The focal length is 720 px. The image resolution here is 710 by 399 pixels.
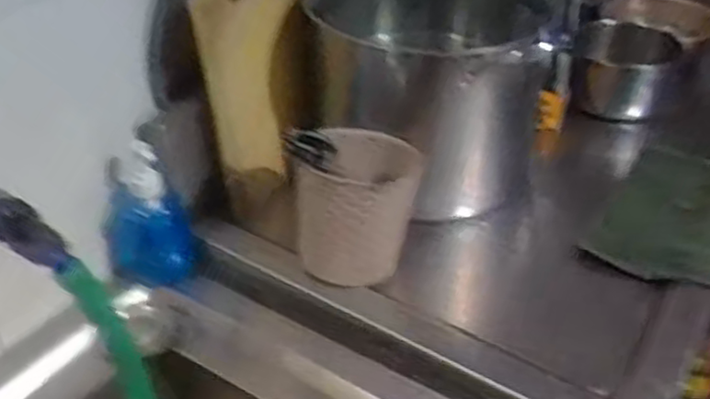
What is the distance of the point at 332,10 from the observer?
1.110 metres

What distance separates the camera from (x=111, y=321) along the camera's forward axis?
49.0cm

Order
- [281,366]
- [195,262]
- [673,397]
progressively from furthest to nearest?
1. [195,262]
2. [281,366]
3. [673,397]

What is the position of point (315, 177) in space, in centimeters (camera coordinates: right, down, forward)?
(-4.2, -2.3, 77.0)

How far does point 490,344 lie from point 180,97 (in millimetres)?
455

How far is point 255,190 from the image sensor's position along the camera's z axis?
37.23 inches

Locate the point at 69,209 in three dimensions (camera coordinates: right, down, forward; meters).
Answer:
(-0.454, 0.015, 1.144)

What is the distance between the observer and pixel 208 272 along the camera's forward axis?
857mm

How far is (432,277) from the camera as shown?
851mm

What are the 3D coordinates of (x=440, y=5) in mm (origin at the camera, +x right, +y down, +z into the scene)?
(126, -288, 1066)

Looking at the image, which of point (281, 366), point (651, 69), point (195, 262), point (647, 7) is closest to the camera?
point (281, 366)

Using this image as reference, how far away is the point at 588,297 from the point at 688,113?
532 millimetres

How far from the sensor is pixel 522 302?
81.0 centimetres

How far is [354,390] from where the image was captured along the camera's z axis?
0.743 meters

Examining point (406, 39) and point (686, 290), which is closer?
point (686, 290)

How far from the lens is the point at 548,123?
114.8cm

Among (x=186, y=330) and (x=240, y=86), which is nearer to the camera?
(x=186, y=330)

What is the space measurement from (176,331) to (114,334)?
1.063 ft

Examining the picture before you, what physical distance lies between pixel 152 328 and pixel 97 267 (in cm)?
41.9

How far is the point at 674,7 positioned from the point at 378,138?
837 mm

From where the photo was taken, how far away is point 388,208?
0.778 m

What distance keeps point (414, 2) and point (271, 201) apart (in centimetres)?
37.4
